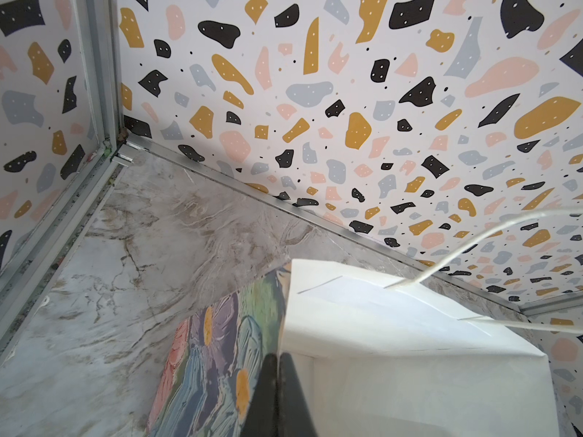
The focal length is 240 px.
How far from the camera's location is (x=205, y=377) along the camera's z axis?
0.15 metres

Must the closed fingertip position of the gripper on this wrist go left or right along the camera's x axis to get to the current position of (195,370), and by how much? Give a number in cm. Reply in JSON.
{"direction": "left", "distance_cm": 6.5}

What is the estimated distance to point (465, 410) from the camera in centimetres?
18.6

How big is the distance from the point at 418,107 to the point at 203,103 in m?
0.32

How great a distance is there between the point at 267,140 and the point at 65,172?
1.021ft

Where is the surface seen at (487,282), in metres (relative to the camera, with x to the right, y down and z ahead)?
(0.560, 0.174, 0.734)

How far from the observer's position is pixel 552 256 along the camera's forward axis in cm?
62.1

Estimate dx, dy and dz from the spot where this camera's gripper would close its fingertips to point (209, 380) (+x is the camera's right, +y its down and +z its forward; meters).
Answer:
(-0.044, 0.039, 0.053)

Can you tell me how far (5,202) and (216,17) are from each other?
0.32 metres

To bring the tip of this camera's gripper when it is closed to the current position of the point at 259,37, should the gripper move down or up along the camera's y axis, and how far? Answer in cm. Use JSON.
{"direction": "up", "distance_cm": 26.6}

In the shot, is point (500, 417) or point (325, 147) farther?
point (325, 147)

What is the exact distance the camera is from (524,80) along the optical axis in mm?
345

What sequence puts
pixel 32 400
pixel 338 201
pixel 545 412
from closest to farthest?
pixel 545 412, pixel 32 400, pixel 338 201

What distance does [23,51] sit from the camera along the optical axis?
0.23m

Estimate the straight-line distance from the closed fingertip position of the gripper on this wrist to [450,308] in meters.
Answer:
0.13

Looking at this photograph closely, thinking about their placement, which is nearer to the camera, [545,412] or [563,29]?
[545,412]

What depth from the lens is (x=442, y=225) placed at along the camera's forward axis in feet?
1.88

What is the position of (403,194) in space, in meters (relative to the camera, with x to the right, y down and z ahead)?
(0.222, -0.043, 0.510)

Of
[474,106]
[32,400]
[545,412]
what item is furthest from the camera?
[474,106]

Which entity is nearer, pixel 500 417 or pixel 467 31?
pixel 500 417

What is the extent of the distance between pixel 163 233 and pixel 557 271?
93.2cm

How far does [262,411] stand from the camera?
0.210 feet

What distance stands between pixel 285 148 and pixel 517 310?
0.89 meters

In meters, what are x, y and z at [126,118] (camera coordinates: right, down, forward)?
(-0.283, -0.159, 0.408)

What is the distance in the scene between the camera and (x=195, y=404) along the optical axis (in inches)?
5.94

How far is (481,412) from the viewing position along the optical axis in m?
0.18

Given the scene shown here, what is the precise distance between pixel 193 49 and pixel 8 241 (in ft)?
1.06
